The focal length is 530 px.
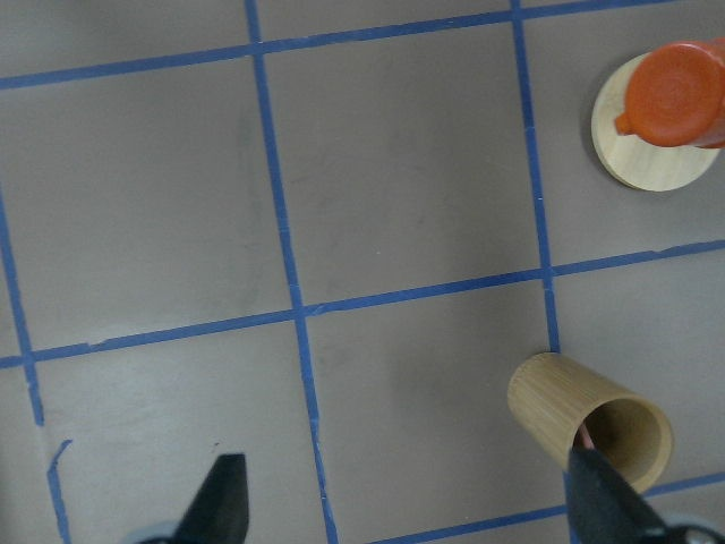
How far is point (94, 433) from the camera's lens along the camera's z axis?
0.48 m

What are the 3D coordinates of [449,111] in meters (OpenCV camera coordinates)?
(0.077, -0.147, 0.483)

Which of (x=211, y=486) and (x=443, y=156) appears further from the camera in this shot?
(x=443, y=156)

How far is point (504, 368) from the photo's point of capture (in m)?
0.51

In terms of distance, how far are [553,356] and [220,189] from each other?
345 mm

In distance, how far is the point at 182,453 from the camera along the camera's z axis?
19.38 inches

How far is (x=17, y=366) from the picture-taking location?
0.47m

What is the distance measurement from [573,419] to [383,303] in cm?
19.0

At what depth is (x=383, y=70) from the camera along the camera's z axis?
476 mm

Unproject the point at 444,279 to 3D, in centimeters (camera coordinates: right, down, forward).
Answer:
(7.5, 0.7, 49.7)

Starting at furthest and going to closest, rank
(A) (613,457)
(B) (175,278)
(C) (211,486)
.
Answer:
(B) (175,278), (A) (613,457), (C) (211,486)

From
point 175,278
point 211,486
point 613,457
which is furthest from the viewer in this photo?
point 175,278

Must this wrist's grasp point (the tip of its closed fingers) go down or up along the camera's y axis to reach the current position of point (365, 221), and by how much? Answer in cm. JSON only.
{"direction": "up", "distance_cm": 10.4}

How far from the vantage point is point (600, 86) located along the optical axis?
0.49 m

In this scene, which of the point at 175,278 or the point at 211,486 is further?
the point at 175,278

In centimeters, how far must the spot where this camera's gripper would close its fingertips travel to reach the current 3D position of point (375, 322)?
33.5

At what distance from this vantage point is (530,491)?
1.709 feet

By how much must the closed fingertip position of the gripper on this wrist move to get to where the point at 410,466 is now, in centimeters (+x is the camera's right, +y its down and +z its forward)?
(3.2, 13.0, 34.9)

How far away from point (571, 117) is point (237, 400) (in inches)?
16.11

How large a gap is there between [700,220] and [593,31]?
20.9 centimetres

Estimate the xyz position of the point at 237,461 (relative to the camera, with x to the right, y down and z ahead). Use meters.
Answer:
(-0.034, 0.050, 0.140)

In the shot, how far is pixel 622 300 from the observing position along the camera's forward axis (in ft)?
1.68

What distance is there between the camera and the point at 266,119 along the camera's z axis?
47.2 cm

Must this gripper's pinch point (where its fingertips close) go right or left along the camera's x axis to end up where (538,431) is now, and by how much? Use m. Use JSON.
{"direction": "right", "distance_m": 0.133}

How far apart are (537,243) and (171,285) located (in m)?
0.34

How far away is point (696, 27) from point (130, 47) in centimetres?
51.9
